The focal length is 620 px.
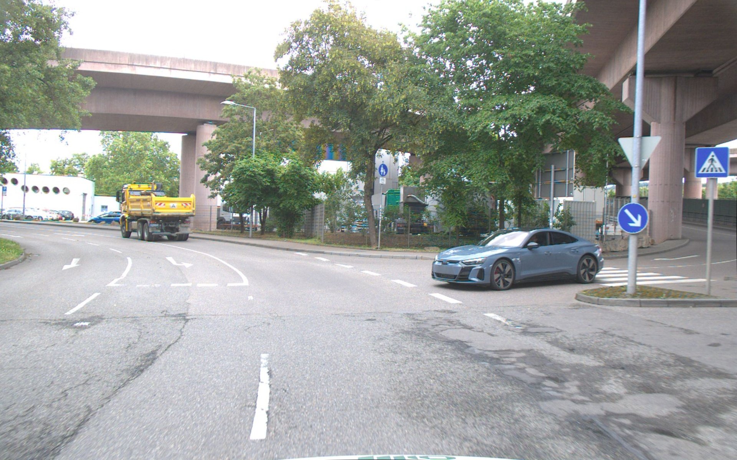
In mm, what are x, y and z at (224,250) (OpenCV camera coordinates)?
(-7432, 1148, 30707)

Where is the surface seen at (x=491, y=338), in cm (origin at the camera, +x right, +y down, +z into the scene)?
(157, 144, 832)

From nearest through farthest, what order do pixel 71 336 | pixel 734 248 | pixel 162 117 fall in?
pixel 71 336 → pixel 734 248 → pixel 162 117

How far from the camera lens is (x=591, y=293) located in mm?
12402

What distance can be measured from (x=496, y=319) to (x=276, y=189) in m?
31.5

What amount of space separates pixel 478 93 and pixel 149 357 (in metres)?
25.6

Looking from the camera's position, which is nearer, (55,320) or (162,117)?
(55,320)

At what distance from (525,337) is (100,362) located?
5.29 meters

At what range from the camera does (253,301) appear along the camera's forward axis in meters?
12.4

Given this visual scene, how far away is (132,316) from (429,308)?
519 centimetres

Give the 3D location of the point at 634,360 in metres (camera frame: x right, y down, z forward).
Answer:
(2.99, 1.48, 7.12)

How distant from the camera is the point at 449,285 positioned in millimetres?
15324

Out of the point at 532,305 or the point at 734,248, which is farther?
the point at 734,248

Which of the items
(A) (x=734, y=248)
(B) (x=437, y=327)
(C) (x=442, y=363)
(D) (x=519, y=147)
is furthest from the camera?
(A) (x=734, y=248)

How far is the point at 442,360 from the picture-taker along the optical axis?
7.00m

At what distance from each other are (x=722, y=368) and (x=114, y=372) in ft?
21.4

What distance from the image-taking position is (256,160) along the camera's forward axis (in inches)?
1582

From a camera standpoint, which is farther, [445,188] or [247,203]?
[247,203]

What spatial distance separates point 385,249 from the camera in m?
30.2

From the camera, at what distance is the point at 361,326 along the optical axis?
30.9 ft

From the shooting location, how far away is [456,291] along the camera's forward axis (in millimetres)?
14033

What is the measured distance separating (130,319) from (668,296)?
9747 millimetres

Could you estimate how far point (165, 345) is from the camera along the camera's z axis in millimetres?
7919
